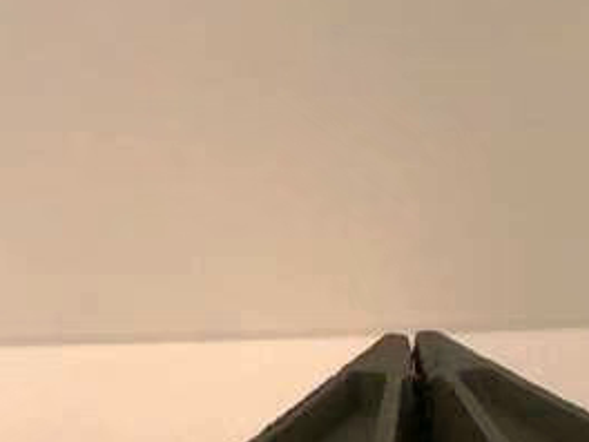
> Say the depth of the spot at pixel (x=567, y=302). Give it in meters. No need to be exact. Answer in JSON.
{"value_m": 0.66}
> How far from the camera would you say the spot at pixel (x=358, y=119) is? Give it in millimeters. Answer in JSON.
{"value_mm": 610}
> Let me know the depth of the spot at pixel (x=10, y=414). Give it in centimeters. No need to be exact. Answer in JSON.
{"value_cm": 71}
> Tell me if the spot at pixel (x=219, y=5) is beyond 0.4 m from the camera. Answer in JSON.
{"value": true}
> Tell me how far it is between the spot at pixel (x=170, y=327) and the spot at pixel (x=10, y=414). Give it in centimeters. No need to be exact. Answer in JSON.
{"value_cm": 13}
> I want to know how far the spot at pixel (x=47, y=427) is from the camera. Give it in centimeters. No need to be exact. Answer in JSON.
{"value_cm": 69}
